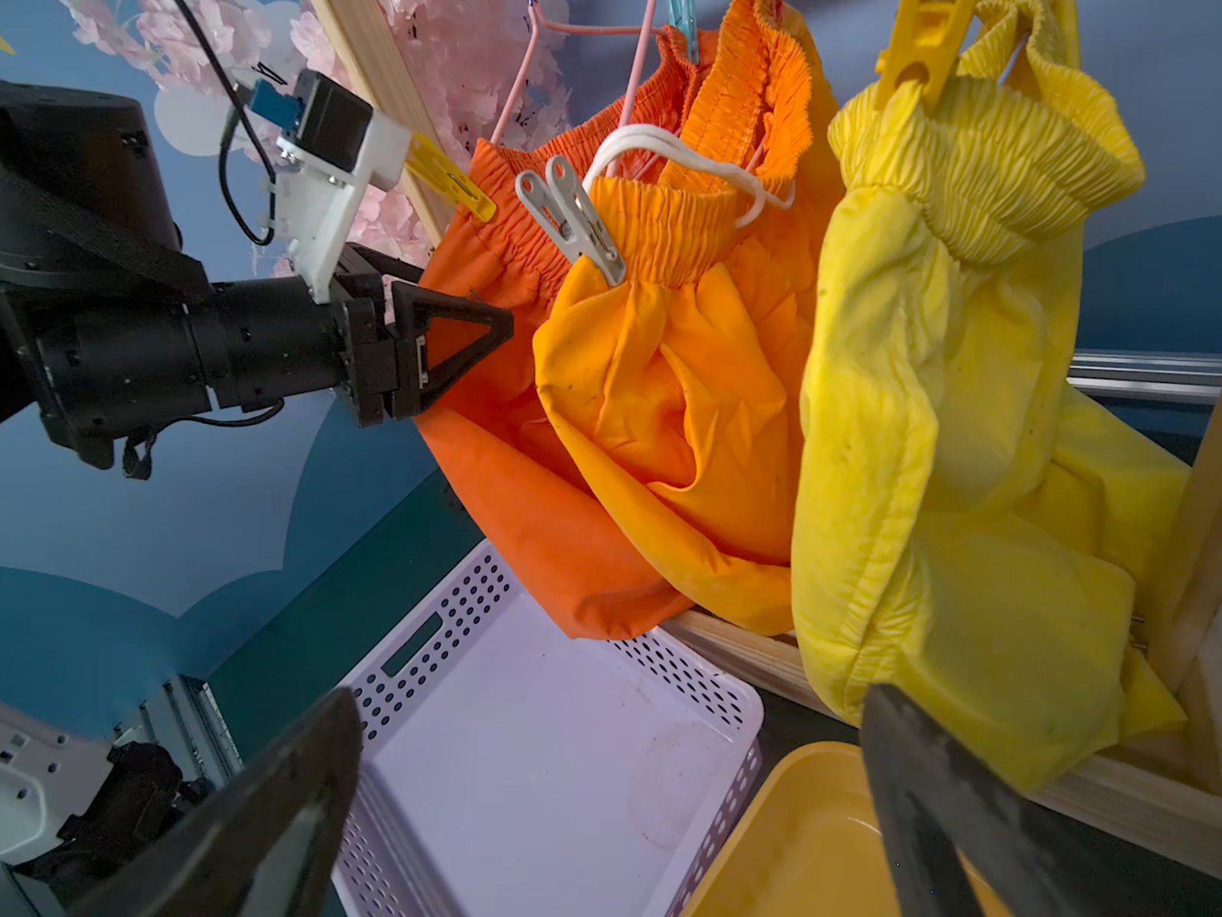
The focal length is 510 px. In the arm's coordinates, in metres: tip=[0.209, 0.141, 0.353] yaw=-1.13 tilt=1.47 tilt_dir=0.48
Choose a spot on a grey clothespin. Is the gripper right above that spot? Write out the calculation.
Grey clothespin: pixel (569, 218)
Spot straight below the gripper: below the image
Offset right in the image ~ 0.001 m
Offset up in the image ~ 0.172 m
Image right, in the arm's axes = (cos(yaw), sin(yaw)) = (cos(-1.13), sin(-1.13)) = (0.427, -0.904)
Image up, in the arm's axes = (-sin(yaw), cos(yaw)) = (0.904, 0.427)
Move = offset right * image right + offset up * image up = 0.001 * (0.427, -0.904) + 0.172 * (0.904, 0.427) = (0.156, 0.073) m
Goal = tip + move = (0.209, 0.141) + (0.156, 0.073) = (0.365, 0.214) m
Distance to move = sqrt(0.156**2 + 0.073**2) = 0.172 m
Lined up (within 0.02 m)? 0.172 >= 0.02, so no
